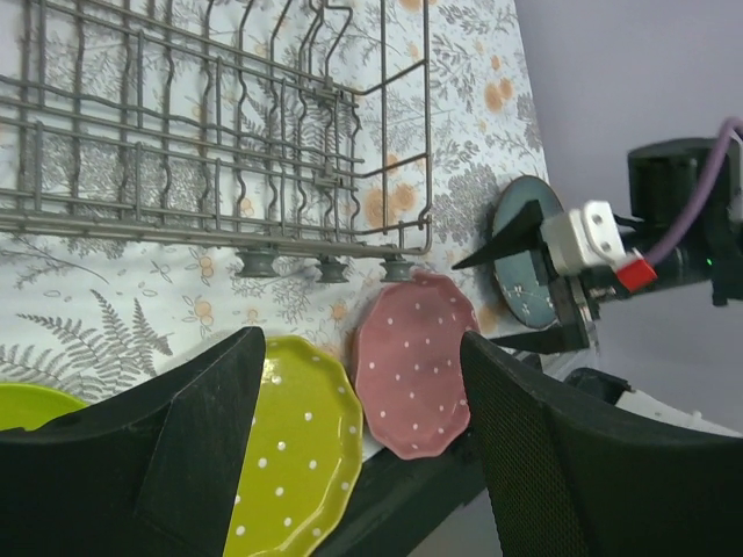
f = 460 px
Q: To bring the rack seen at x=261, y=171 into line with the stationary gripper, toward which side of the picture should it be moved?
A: Right
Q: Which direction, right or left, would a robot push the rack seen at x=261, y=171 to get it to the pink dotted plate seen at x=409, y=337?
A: Right
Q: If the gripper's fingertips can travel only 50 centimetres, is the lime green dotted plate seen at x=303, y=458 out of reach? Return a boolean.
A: False
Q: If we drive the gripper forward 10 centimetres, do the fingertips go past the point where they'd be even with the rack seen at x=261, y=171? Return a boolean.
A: False
